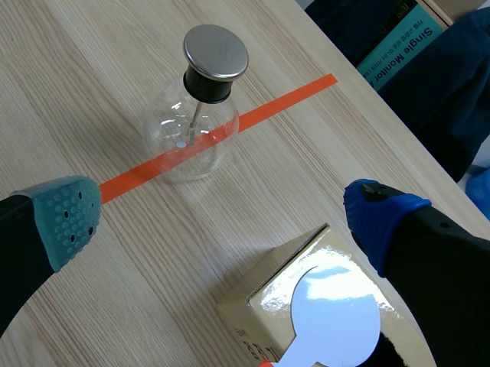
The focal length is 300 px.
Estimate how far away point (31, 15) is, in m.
0.35
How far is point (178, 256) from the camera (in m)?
0.30
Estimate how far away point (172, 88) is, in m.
0.27
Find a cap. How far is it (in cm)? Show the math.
Position in the image: (217, 55)
Edges: (215, 25), (215, 102)
Span in the image = 102 - 25 = 77 px
Physical span ~ 5.8 cm
Distance = focal length * physical span / span in the image = 300 * 5.8 / 77 = 22.6 cm
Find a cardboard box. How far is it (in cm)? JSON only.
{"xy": [256, 309], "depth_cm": 20.6}
